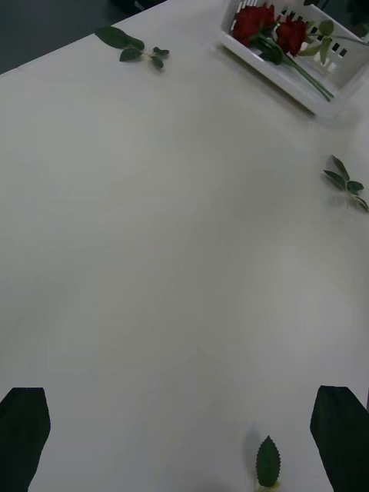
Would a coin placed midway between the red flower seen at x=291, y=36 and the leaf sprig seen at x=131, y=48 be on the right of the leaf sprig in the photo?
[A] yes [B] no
[A] yes
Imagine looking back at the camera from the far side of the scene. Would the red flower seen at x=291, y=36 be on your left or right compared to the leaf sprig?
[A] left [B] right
[A] left
